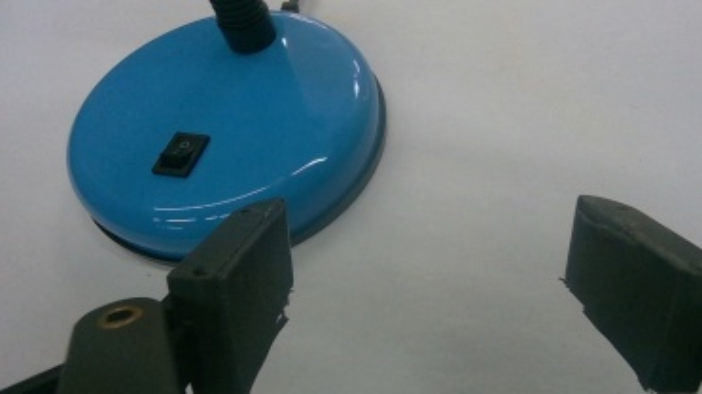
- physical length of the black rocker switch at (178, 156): 19 mm.
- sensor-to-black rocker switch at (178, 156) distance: 157 mm.
